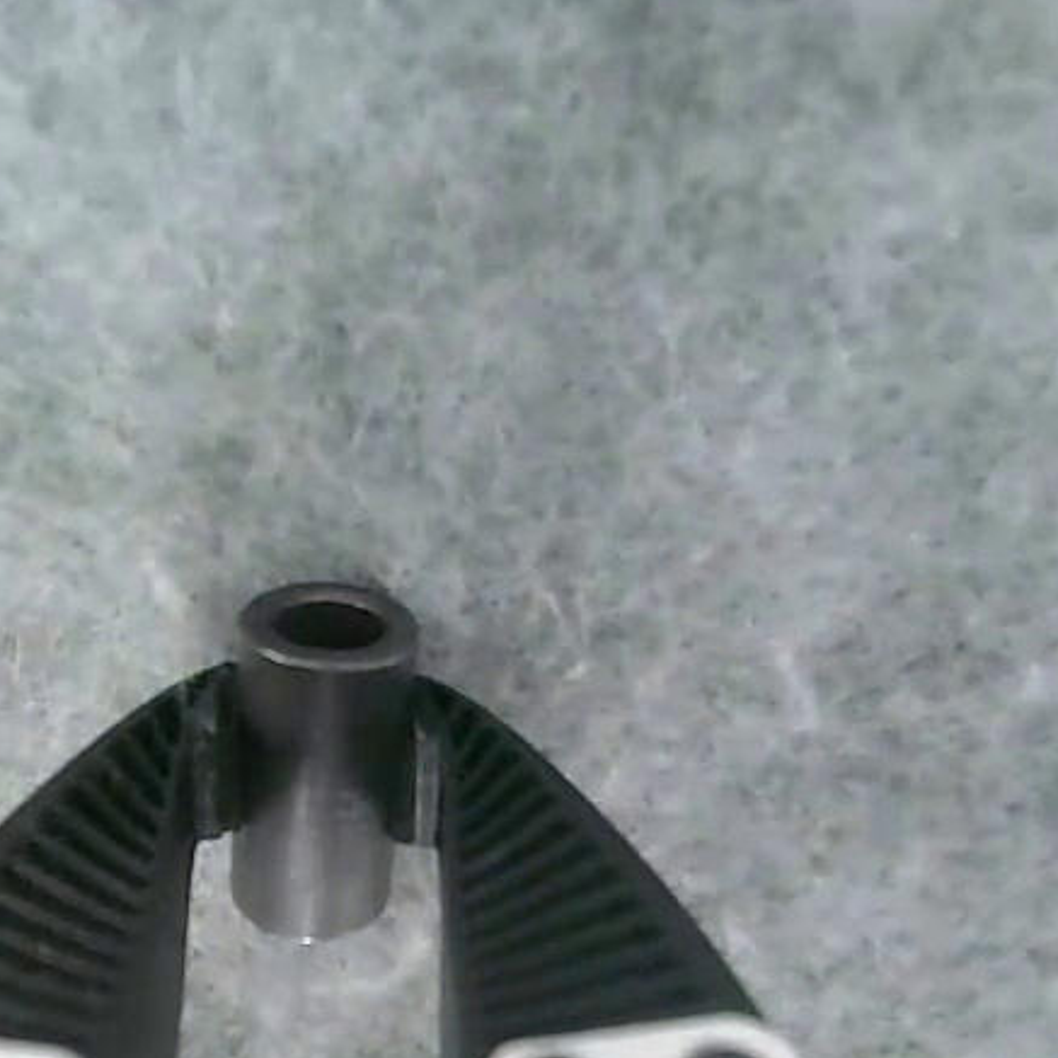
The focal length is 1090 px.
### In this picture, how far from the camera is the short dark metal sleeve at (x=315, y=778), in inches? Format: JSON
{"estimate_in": 4.3}

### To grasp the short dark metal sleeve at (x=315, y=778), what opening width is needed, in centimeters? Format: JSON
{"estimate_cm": 1.8}

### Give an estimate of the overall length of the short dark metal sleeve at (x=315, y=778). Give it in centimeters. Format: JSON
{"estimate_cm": 3.8}

